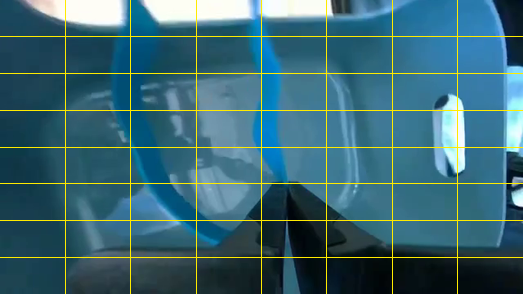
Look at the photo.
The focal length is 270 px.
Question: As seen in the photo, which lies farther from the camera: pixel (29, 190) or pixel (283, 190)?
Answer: Pixel (29, 190)

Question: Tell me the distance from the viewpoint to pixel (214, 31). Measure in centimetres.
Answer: About 13.9 centimeters

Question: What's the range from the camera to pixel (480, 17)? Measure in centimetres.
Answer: About 13.4 centimeters

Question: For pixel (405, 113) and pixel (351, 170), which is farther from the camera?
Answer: Pixel (351, 170)

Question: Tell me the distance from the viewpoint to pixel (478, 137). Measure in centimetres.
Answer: About 16.0 centimeters

